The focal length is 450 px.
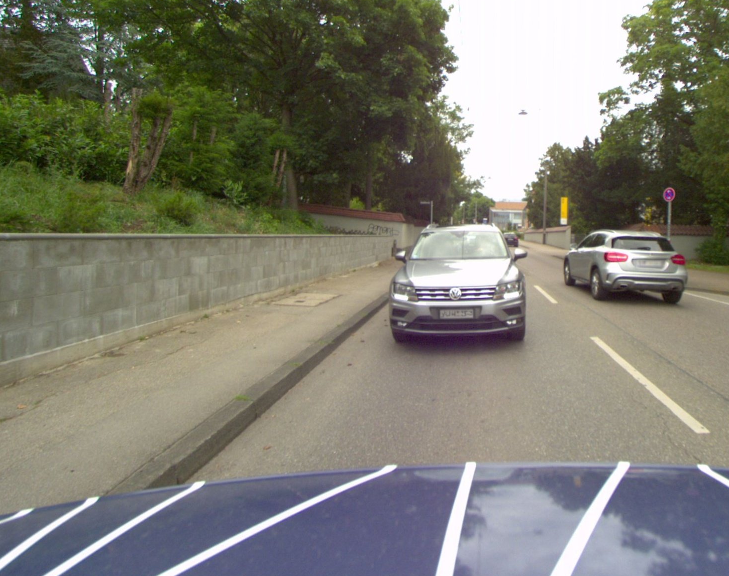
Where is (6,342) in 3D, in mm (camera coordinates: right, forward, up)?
(-2857, 4696, -407)

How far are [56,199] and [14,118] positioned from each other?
1.97 m

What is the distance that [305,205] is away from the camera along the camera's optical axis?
24589 millimetres

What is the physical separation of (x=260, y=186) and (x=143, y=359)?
28.9 feet

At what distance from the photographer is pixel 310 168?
1953 centimetres

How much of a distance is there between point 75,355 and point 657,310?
908 centimetres

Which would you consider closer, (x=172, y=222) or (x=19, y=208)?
(x=19, y=208)

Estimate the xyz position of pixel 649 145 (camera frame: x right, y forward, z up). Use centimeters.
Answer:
(1474, 2021, 726)

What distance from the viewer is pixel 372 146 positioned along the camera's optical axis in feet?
68.5

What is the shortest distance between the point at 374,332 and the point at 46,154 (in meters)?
6.75

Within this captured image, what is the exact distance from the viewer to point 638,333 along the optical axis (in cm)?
631

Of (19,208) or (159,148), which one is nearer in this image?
(19,208)

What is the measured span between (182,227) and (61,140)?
2.75m

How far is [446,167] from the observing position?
27.4 metres

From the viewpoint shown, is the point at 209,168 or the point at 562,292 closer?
the point at 562,292

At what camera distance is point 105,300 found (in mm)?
5663

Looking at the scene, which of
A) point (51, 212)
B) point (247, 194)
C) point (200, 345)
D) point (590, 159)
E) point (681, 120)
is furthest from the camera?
point (590, 159)

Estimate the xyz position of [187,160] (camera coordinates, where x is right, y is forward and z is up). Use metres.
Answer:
(-4.02, 11.92, 3.10)

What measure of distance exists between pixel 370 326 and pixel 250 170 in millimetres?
7761

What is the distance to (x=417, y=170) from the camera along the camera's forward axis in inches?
1067

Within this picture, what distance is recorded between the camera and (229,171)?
1435cm

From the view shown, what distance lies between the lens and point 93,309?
552 centimetres

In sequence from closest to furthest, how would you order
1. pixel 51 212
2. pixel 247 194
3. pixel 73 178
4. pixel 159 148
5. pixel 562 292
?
pixel 51 212, pixel 73 178, pixel 159 148, pixel 562 292, pixel 247 194
